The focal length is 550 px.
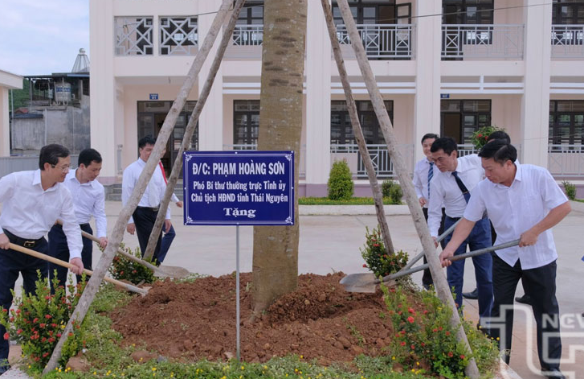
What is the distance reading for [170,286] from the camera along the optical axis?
5.11m

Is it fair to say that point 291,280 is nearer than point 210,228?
Yes

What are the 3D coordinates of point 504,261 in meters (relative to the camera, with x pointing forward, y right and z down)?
(4.06, 1.55, 0.52)

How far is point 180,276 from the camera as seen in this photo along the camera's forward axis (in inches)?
219

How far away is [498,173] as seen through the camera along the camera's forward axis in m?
3.79

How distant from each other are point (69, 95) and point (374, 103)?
2361 centimetres

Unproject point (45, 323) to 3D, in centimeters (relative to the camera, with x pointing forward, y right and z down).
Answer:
(351, -159, 86)

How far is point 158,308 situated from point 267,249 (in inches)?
41.0

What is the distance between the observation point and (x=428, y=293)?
363cm

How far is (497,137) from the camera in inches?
184

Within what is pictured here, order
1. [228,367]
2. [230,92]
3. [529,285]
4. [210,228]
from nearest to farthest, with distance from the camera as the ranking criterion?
[228,367], [529,285], [210,228], [230,92]

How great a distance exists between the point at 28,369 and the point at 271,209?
6.04 feet

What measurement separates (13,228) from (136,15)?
13.1m

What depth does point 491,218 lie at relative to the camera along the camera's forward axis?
13.4 feet

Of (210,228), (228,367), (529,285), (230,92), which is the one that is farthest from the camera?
(230,92)

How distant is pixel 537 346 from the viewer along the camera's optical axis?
4.21 meters

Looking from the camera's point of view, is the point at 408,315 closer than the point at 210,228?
Yes

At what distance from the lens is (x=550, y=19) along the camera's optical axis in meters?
15.9

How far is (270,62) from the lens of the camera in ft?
14.4

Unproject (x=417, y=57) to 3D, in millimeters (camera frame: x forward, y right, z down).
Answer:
(15987, 3655, -3850)

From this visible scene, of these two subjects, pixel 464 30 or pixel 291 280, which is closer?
pixel 291 280

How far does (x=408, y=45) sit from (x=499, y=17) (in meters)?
3.39

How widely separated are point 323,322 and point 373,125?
48.2 ft
